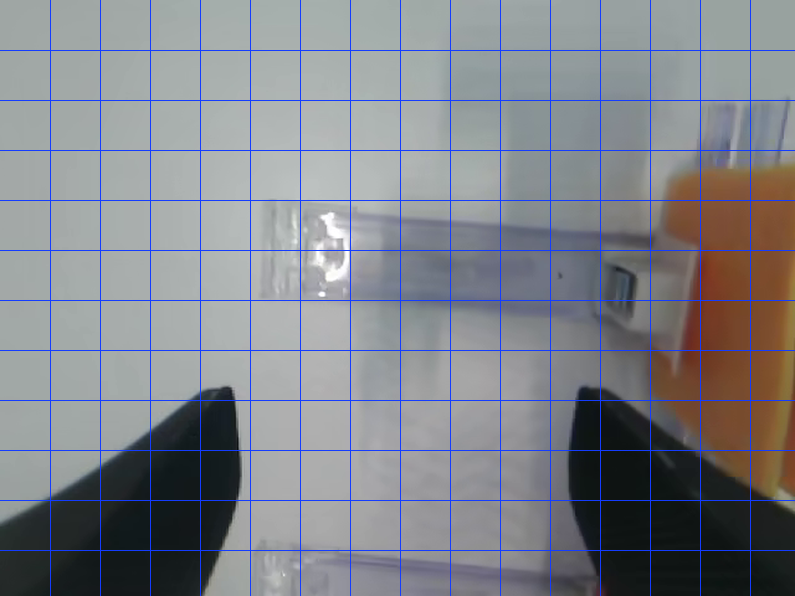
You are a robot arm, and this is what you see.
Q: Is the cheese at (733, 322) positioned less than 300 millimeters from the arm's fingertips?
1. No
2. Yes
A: 2.
